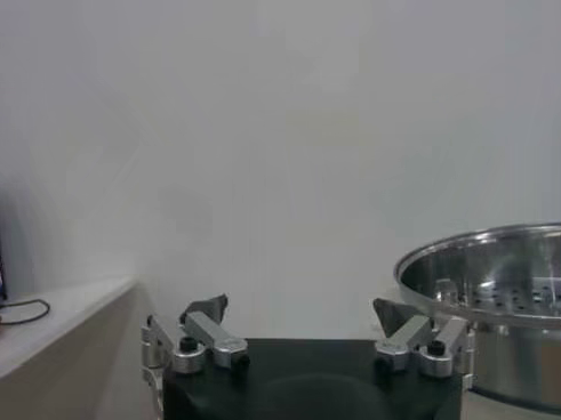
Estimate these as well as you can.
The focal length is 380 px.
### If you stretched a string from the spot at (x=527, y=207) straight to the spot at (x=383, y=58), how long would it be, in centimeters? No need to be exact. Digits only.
37

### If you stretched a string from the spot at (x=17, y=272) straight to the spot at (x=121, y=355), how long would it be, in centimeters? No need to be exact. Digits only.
27

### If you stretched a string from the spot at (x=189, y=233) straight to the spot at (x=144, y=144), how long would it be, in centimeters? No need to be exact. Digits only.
19

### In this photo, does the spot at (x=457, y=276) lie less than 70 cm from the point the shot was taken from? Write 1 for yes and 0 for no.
1

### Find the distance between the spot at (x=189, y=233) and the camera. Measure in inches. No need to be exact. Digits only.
29

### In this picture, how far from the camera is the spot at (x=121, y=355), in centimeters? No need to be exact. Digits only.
77

